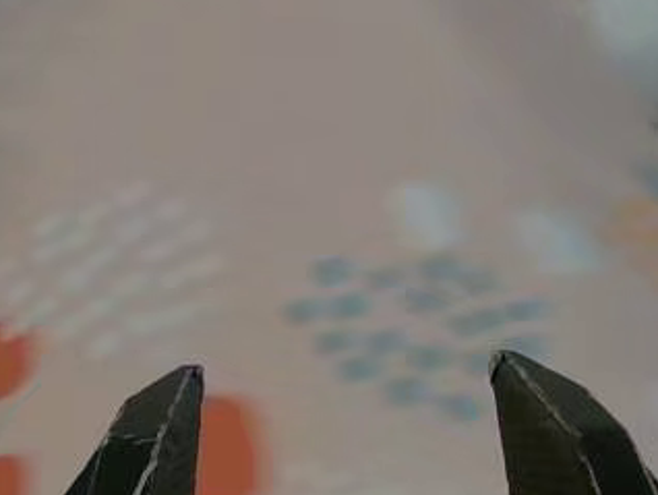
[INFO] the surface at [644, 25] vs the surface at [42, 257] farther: the surface at [644, 25]
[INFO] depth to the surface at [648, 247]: 25.3 centimeters
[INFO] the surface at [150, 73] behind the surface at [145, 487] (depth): 21.9 centimeters
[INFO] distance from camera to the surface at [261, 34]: 31.3 centimeters
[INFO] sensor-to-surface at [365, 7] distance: 32.7 centimeters
